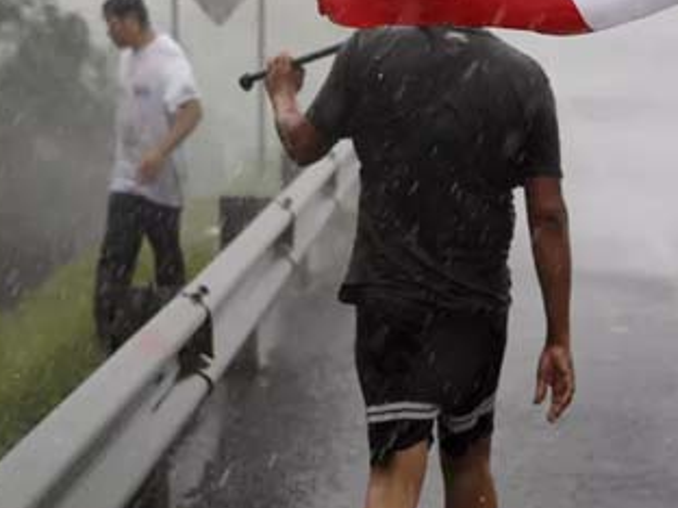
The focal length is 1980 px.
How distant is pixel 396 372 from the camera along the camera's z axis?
15.1ft

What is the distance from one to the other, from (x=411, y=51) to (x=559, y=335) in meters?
0.77

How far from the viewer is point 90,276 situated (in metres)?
12.5

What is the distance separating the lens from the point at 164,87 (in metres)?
8.61

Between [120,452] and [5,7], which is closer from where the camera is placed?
[120,452]

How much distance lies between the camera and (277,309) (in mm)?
10638

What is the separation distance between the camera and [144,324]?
6.01 m

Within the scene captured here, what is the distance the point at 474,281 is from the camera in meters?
4.62

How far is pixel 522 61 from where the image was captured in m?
4.51

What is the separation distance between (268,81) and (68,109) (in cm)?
2056

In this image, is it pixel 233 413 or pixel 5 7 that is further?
pixel 5 7

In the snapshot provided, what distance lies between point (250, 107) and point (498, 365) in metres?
39.0

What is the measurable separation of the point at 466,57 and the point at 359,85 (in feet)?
0.83

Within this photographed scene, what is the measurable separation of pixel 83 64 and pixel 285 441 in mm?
18700

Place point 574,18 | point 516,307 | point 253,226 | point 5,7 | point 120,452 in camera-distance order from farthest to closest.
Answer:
point 5,7, point 516,307, point 253,226, point 120,452, point 574,18

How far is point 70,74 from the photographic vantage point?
80.7 ft

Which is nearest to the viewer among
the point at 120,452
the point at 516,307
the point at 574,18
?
the point at 574,18

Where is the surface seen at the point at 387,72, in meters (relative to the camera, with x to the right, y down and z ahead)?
(0.11, -0.41, 4.52)

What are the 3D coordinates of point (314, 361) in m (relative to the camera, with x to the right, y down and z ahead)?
(-0.11, 0.50, 9.22)

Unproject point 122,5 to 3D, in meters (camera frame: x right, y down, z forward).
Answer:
(-0.93, -1.07, 8.58)

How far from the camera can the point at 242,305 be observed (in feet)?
23.3

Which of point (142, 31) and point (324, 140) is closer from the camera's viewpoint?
point (324, 140)

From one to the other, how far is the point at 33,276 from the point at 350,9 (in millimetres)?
18865
